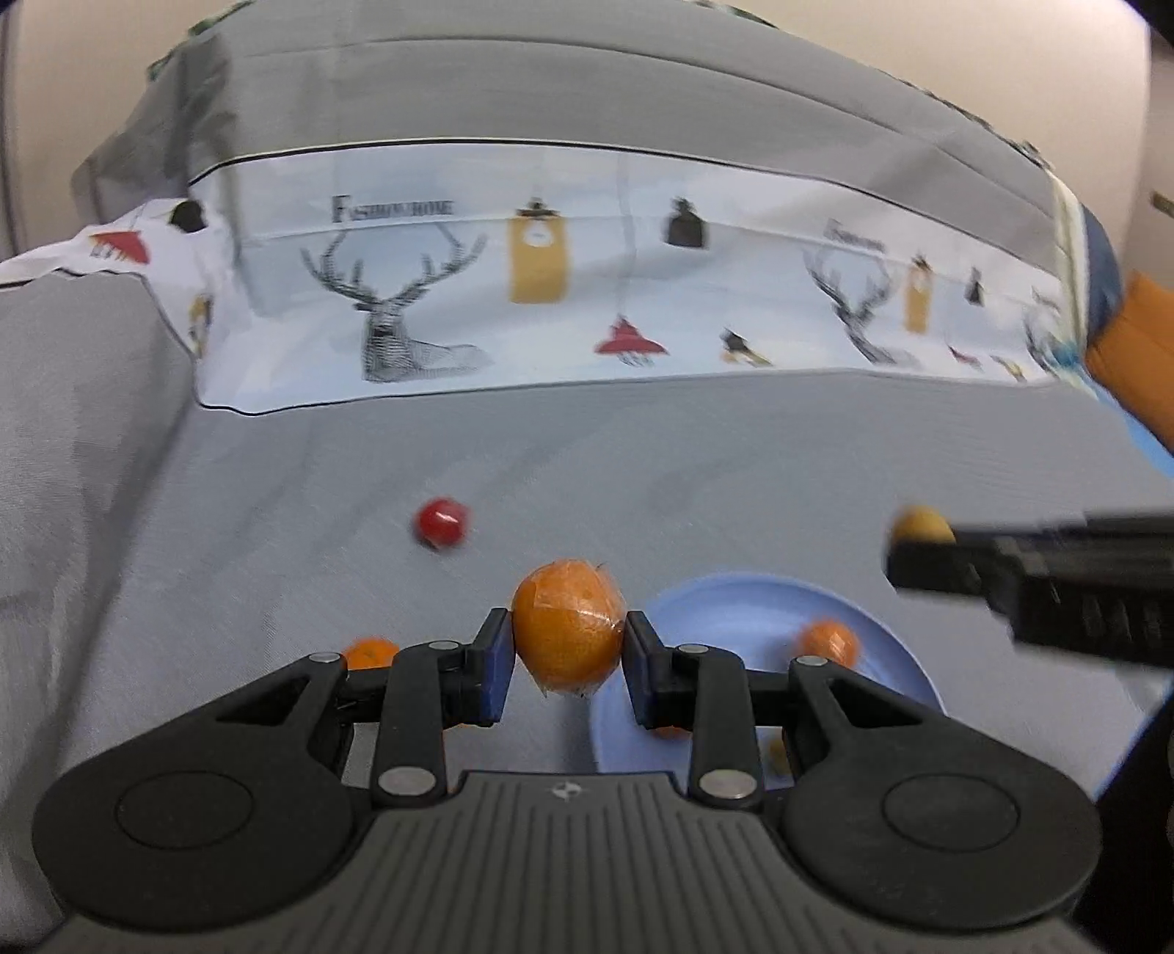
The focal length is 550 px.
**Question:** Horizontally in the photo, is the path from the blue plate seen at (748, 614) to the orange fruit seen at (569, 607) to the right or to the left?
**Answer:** left

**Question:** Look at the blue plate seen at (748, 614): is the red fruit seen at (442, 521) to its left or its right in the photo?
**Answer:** left

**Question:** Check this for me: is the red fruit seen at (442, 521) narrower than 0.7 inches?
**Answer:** No.

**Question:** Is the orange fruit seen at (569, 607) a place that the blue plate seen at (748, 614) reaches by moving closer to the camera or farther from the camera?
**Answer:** closer

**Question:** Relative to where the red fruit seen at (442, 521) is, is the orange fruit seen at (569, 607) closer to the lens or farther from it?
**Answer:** closer

